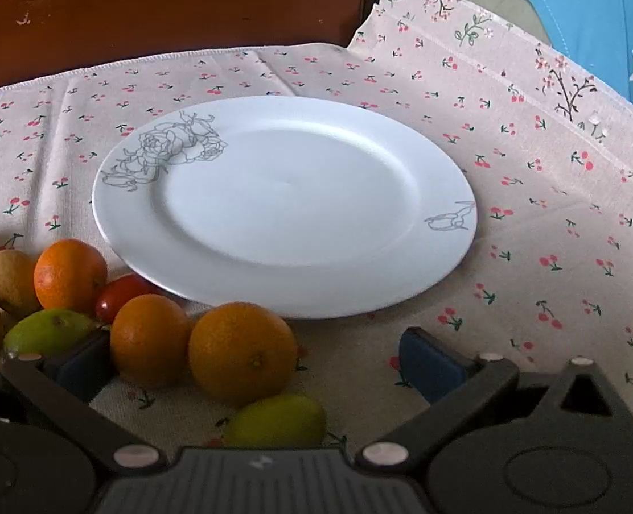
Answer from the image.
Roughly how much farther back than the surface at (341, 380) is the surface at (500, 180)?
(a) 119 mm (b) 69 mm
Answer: a
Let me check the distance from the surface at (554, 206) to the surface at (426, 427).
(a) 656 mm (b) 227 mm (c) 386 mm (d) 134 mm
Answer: b
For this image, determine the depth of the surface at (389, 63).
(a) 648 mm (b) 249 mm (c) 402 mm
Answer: c
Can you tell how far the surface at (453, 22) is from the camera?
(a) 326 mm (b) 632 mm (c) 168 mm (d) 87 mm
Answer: a
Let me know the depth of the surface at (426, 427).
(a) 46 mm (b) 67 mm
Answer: b
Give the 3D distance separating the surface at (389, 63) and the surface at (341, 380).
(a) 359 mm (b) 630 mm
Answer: a
